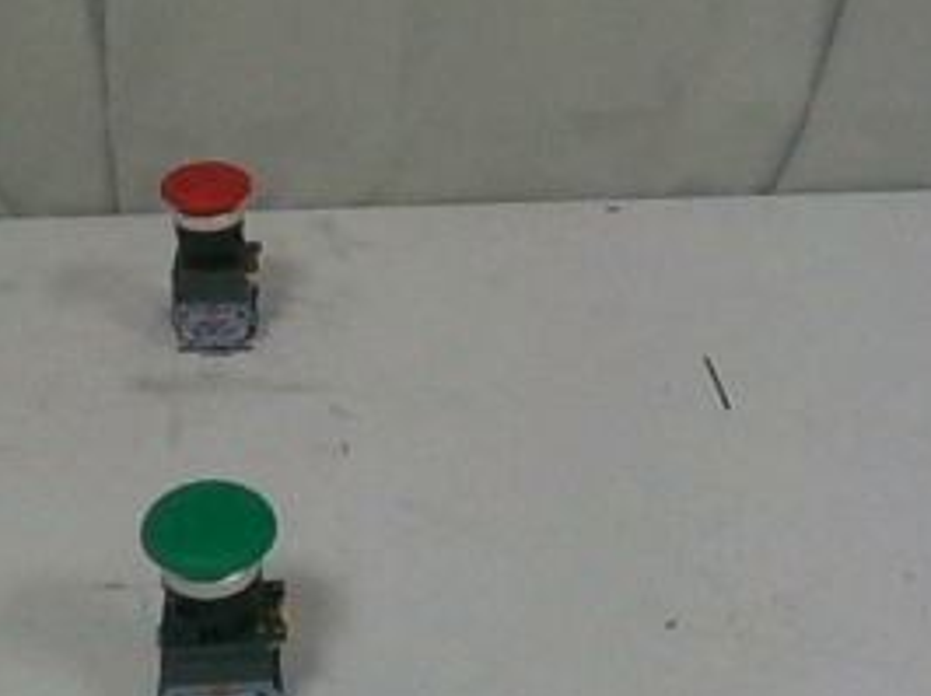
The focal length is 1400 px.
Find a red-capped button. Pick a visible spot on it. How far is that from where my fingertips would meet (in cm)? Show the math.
Where the fingertips would meet: at (414, 598), depth ≈ 10.0 cm
Red-capped button: at (204, 190), depth ≈ 57.6 cm
Ahead = object depth − fingertip depth = 57.6 − 10.0 = 47.6 cm
Right of the fingertips ≈ -4.9 cm
Down from the fingertips ≈ -6.2 cm
Distance = √(ahead² + right² + down²) = √(47.6² + (-4.9)² + (-6.2)²) = 48.3 cm
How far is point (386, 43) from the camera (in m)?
0.649
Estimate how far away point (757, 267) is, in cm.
65.4
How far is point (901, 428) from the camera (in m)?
0.546
